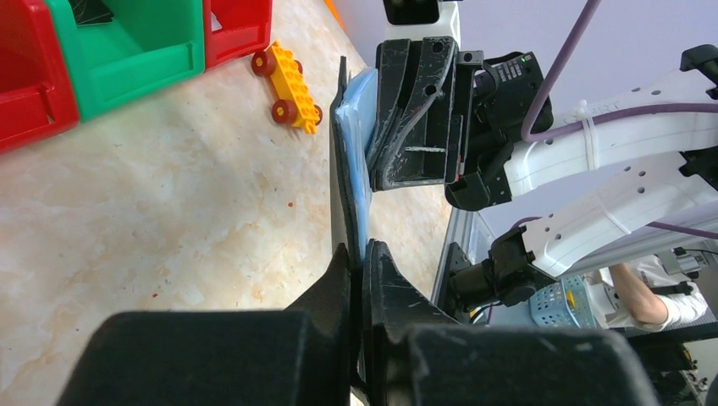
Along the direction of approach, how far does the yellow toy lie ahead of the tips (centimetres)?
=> 26.2cm.
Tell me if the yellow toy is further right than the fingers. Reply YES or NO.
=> NO.
